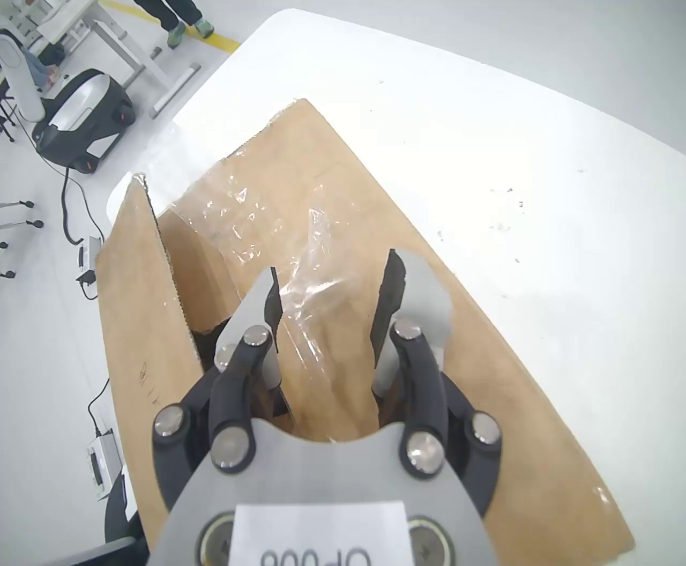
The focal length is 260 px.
<question>Need the camera-distance difference: the point at 368,67 minus the point at 238,385. In cm, please.</question>
<answer>about 32.0 cm</answer>
<question>Need the camera-distance difference: the point at 445,47 minus the point at 382,69. In cm, please.</question>
<answer>about 70.2 cm</answer>
<question>Need the camera-distance difference: the point at 441,103 minus the point at 282,187. In cm, please.</question>
<answer>about 15.9 cm</answer>
<question>what is distance between the point at 282,187 and the point at 338,119
In cm, please.</question>
<answer>about 27.9 cm</answer>
<question>Compute the depth of the point at 338,119 in camera coordinates. In cm, please.</question>
<answer>about 38.5 cm</answer>
<question>I need the actual distance from the point at 382,69 to the point at 445,47, not the on-screen one. In cm, please.</question>
<answer>about 109.0 cm</answer>
<question>What distance is there between the point at 238,385 and the point at 368,67 (cm)?</question>
<answer>about 48.9 cm</answer>
